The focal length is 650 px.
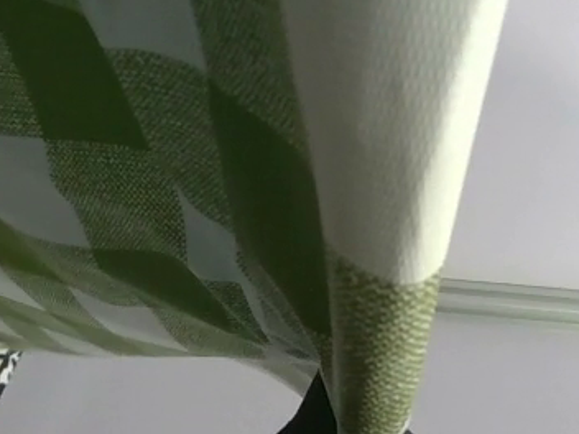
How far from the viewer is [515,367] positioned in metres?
0.588

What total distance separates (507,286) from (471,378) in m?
0.108

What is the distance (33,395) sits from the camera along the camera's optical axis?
57.8cm

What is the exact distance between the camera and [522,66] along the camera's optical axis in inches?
18.53

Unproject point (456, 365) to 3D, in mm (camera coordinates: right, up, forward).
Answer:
(159, -141, 592)

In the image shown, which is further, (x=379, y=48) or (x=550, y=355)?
(x=550, y=355)

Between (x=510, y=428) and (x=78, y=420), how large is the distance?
0.381m

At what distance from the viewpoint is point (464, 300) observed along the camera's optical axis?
24.74 inches

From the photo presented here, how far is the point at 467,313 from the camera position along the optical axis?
2.077ft

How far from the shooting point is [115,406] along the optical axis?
0.571 meters

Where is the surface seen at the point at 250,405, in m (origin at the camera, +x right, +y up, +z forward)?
(-0.035, -0.169, 0.571)

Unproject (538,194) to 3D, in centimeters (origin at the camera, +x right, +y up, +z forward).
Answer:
(21.7, 2.0, 55.0)

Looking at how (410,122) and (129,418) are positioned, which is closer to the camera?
(410,122)

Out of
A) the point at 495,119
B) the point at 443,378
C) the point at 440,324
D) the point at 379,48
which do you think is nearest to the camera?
the point at 379,48

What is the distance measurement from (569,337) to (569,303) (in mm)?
35

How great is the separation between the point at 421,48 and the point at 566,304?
63.1cm

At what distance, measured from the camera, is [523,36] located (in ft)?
1.493

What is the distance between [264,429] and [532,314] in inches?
11.37

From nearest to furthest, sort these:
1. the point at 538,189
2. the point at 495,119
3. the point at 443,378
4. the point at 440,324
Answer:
1. the point at 495,119
2. the point at 538,189
3. the point at 443,378
4. the point at 440,324

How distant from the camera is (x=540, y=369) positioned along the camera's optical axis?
0.585 metres

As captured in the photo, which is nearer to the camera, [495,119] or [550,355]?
[495,119]

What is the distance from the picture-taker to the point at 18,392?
0.582m

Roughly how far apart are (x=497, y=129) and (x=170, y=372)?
360 millimetres
